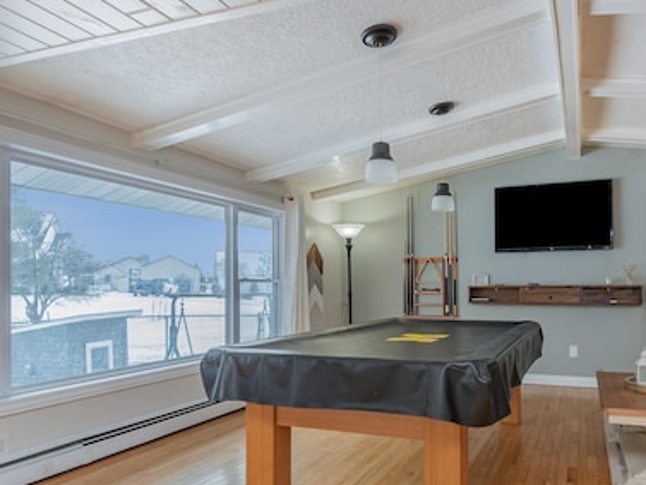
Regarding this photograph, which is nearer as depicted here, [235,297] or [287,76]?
[287,76]

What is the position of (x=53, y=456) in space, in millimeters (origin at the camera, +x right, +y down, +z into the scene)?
(-1576, 1292, 3177)

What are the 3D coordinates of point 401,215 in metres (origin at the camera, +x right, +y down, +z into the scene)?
(1.02, -0.34, 6.18)

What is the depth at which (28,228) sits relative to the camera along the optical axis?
339 cm

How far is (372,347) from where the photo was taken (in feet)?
8.60

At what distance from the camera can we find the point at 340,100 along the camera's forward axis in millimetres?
3713

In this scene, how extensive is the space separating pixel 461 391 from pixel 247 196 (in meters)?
3.54

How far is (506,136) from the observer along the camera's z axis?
4873mm

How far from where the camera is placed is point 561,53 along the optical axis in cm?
287

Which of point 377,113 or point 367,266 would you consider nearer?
point 377,113

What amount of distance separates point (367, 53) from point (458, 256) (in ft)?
10.9

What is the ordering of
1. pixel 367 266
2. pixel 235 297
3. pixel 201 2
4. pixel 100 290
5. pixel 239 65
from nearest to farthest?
pixel 201 2 < pixel 239 65 < pixel 100 290 < pixel 235 297 < pixel 367 266

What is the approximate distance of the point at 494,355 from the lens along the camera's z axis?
204 centimetres

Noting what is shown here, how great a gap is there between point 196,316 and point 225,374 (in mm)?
2251

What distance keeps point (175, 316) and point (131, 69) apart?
2.11m

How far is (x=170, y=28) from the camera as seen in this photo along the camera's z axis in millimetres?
2234

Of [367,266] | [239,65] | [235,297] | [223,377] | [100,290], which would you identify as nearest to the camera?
[223,377]

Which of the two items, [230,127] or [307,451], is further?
[230,127]

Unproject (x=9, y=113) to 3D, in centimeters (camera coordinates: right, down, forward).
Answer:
(-172, -70, 316)

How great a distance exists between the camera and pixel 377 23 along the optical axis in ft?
8.94

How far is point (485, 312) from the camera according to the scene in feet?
18.2

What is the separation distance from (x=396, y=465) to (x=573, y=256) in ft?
11.1

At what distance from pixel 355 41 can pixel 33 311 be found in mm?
2552
